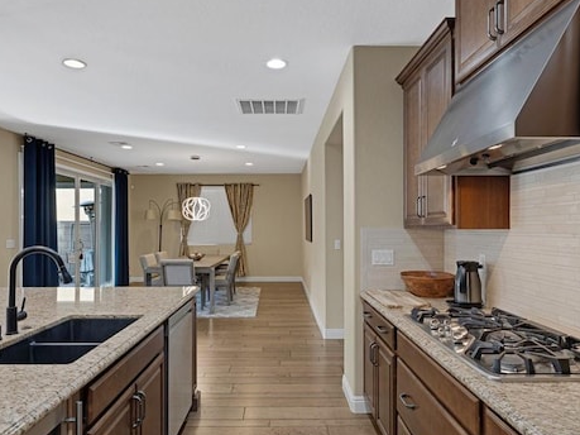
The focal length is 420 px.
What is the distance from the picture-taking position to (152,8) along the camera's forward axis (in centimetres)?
247

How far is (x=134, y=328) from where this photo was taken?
1.78 m

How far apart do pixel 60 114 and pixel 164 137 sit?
145 cm

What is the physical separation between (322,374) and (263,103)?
2728 mm

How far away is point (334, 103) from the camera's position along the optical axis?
13.5ft

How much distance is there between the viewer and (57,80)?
3.62 metres

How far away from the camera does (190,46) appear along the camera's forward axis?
9.78ft

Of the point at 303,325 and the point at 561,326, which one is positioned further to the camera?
the point at 303,325

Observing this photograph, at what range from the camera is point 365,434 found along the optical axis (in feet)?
8.65

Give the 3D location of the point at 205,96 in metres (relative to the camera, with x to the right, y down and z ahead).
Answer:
(-0.83, -1.18, 4.09)

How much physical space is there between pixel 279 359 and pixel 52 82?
10.9 feet

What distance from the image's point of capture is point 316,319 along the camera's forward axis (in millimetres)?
5789

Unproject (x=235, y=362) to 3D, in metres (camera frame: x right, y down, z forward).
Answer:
(-0.53, 1.41, 4.00)

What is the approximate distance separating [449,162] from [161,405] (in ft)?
5.89

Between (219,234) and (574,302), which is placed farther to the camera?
(219,234)

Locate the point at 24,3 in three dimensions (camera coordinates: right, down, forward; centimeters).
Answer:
(-153, -123, 241)

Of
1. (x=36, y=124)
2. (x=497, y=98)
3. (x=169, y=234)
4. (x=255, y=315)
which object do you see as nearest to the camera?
(x=497, y=98)

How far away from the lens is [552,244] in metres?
1.89

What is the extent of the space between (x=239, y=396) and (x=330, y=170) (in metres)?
2.84

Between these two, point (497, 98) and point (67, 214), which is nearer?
point (497, 98)

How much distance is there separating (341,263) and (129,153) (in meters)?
4.39

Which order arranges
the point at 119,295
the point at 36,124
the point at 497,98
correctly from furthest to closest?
the point at 36,124
the point at 119,295
the point at 497,98

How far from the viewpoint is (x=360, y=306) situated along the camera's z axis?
9.75ft
